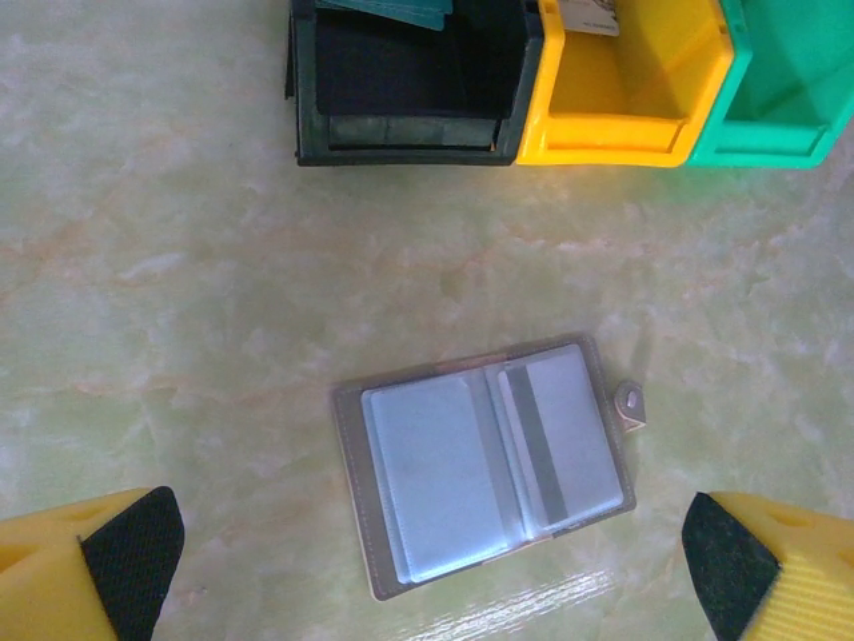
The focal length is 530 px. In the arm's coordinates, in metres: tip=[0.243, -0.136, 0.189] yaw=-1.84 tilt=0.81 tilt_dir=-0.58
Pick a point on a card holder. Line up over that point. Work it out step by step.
Card holder: at (482, 457)
Going straight down, the gripper lands at: (327, 464)
Error right in the picture ~ 0.078 m
Error up in the picture ~ 0.005 m
Picture right, in the arm's axes = (cos(yaw), sin(yaw)) = (cos(-1.84), sin(-1.84)) = (-0.266, -0.964)
Picture up, in the arm's axes = (-sin(yaw), cos(yaw)) = (0.964, -0.266)
Move = error right * picture right + error up * picture up = 0.078 * (-0.266, -0.964) + 0.005 * (0.964, -0.266) = (-0.016, -0.077) m
Goal = tip + move = (0.243, -0.136) + (-0.016, -0.077) = (0.227, -0.213) m
Distance to move = sqrt((-0.016)**2 + (-0.077)**2) = 0.079 m
Lined up to begin with (within 0.02 m)? 0.079 >= 0.02, so no
